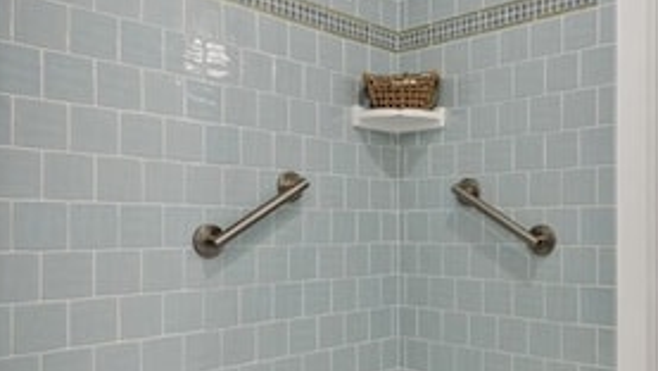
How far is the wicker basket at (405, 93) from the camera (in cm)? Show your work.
Endpoints: (359, 90), (441, 90)
Real size ≈ 27.2 cm
Size in the image = 441 - 359 = 82 px
Focal length ≈ 680 px
Depth = focal length × real size / size in the image = 680 × 27.2 / 82 = 225.6 cm
